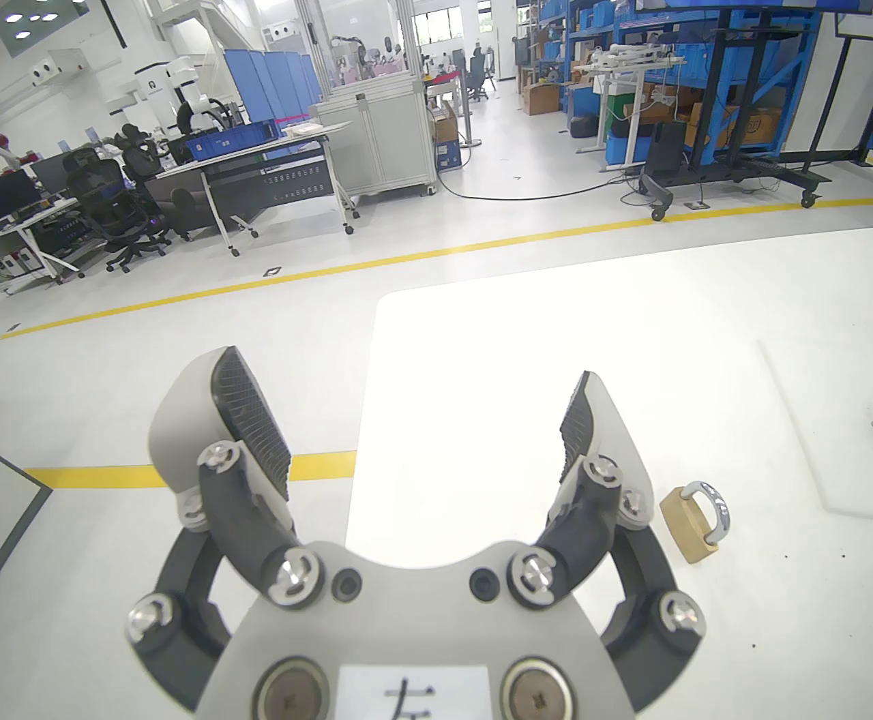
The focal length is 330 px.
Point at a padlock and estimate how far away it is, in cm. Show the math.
Position in the image: (692, 533)
Opposite edges: (671, 532), (726, 505)
Apparent span = √((726 − 671)² + (532 − 505)²) = 61 px
Physical span ≈ 4.2 cm
Distance from the camera = focal length × physical span ÷ apparent span = 330 × 4.2 ÷ 61 = 22.7 cm
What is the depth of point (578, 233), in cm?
196.1
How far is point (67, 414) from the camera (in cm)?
160.7
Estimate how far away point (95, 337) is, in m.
2.158
